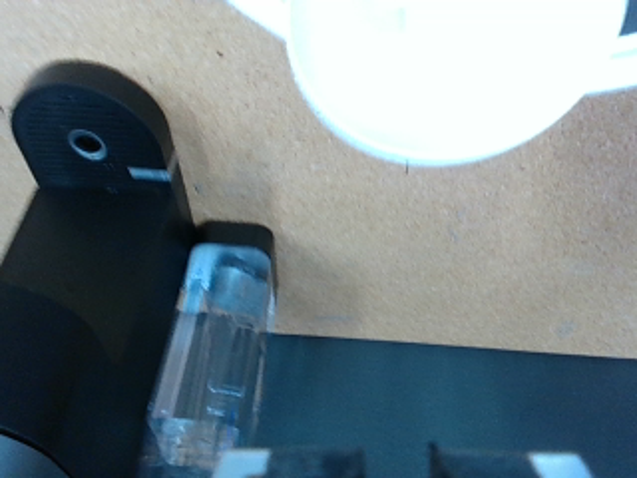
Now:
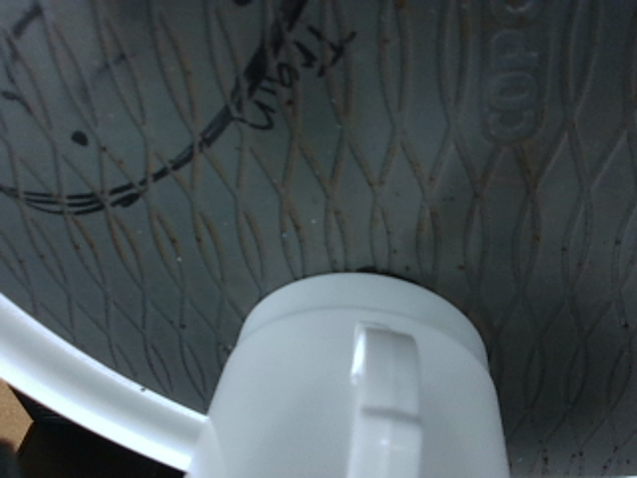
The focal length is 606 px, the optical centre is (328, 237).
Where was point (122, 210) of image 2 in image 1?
out of view
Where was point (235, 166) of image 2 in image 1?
out of view
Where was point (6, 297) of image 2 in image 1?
out of view
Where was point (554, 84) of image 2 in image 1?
out of view
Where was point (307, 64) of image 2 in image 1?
out of view
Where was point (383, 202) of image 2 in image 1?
out of view
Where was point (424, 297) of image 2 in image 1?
out of view
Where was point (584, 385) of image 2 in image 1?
out of view
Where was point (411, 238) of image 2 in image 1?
out of view
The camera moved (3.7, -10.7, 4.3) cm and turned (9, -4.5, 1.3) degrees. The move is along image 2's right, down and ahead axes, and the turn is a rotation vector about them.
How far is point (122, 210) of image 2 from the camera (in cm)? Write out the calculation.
In image 1: out of view, so can't triangulate
Depth by eye ~ 13.5 cm
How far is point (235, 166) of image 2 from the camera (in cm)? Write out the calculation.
In image 1: out of view, so can't triangulate
Depth by eye ~ 12.3 cm
